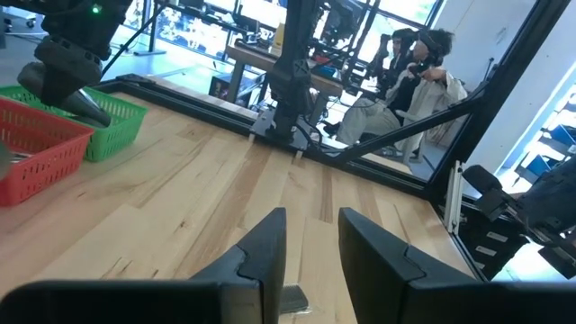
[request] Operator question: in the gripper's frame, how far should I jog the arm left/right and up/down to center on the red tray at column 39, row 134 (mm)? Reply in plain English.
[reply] The alignment correction needed for the red tray at column 39, row 134 in the gripper's own frame is 322 mm left and 31 mm down.
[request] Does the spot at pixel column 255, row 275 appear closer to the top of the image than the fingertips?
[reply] No.
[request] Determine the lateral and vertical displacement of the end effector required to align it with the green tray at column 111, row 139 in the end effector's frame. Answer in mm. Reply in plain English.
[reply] The sideways and vertical offset from the gripper's axis to the green tray at column 111, row 139 is 255 mm left and 46 mm down.
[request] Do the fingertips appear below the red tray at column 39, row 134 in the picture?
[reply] Yes.
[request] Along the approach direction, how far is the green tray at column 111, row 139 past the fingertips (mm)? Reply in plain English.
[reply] For the fingertips to be even with the green tray at column 111, row 139, the arm must advance 285 mm.
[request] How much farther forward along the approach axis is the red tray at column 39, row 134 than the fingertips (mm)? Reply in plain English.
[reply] Ignoring sideways offset, the red tray at column 39, row 134 is ahead of the fingertips along the approach axis by 251 mm.
